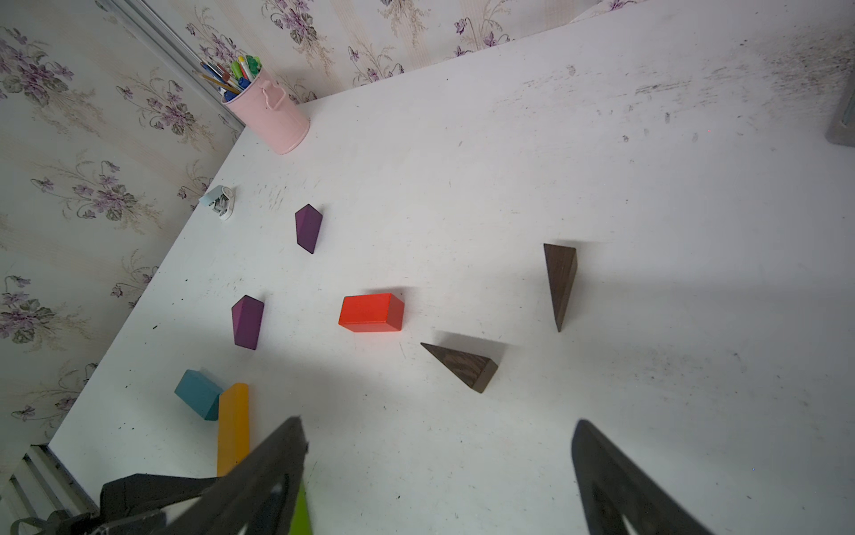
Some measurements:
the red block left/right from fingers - left by 2.4 in
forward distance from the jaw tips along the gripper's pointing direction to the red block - 7.3 in
